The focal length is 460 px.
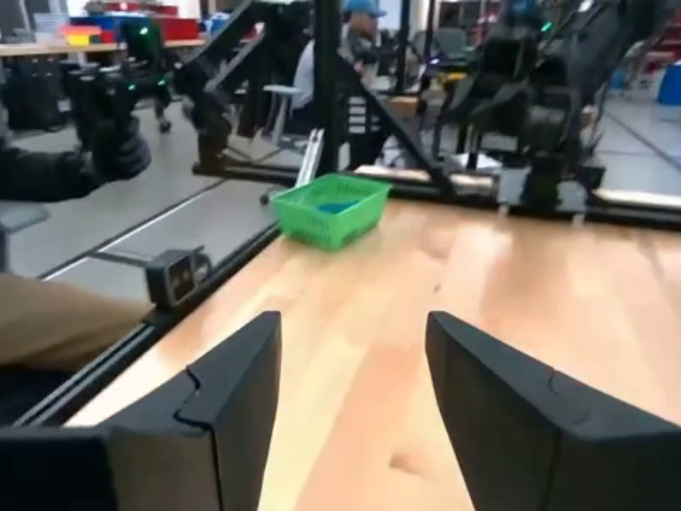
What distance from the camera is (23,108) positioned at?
3425 mm

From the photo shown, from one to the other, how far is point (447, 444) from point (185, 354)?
0.235 m

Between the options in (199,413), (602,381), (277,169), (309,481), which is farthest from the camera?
(277,169)

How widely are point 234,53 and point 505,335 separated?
0.722 m

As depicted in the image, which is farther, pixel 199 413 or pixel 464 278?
pixel 464 278

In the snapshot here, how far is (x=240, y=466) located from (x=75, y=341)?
2.933ft

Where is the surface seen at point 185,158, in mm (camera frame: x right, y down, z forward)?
(-1440, -901, 4187)

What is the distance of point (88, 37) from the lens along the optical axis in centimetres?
347.1

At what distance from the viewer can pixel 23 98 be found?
3.402 m

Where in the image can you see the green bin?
(331,209)

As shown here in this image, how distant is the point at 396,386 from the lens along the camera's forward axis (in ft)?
1.251

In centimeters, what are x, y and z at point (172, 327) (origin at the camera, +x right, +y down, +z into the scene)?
(-16.7, 7.1, 44.9)

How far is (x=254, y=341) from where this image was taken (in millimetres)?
87

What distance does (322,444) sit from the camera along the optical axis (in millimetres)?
325

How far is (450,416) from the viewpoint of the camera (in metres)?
0.093

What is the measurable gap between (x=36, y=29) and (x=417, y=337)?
4255 millimetres

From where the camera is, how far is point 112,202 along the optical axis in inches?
123.77

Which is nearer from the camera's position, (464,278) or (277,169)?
(464,278)
